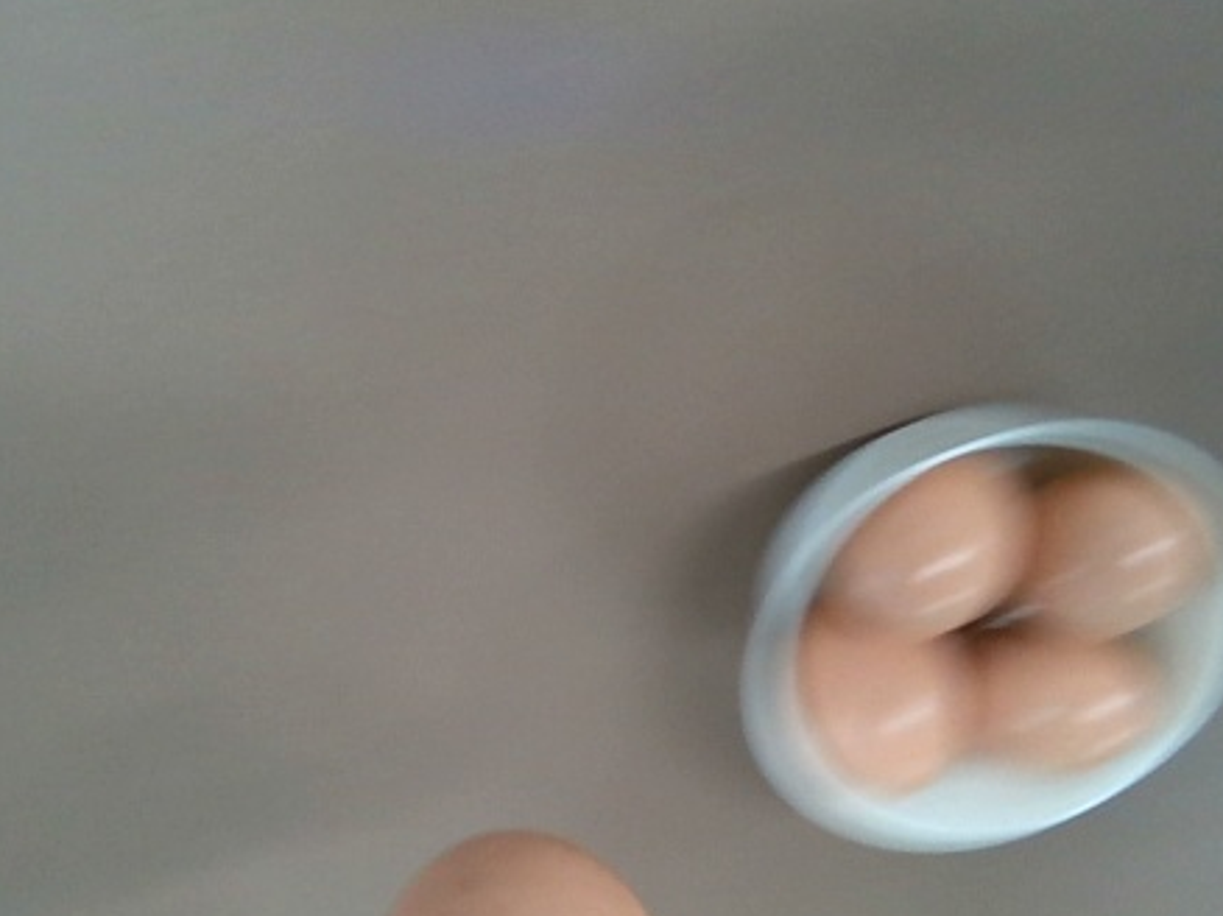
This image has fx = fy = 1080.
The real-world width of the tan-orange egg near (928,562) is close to 3.5 centimeters.
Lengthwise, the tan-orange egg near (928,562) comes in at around 5.1 centimeters.
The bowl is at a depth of 28.5 centimeters.
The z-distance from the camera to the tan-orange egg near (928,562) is 24.4 centimeters.
